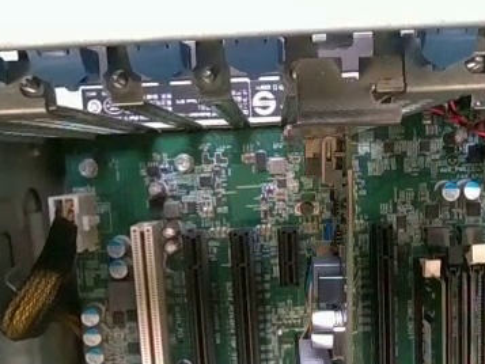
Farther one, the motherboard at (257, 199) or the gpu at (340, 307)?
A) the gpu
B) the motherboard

B

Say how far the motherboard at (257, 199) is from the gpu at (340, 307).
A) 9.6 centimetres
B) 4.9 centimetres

A

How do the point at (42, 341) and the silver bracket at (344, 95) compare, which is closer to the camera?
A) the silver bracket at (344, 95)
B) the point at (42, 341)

A

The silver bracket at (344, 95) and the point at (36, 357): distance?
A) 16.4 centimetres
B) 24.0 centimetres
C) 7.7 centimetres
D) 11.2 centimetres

A

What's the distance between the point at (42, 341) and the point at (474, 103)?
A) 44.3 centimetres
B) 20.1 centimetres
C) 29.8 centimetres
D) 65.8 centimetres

B

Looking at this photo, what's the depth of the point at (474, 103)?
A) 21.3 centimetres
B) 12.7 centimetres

A

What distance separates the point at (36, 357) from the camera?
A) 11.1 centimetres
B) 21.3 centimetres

B

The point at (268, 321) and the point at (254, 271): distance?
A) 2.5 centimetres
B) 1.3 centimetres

A

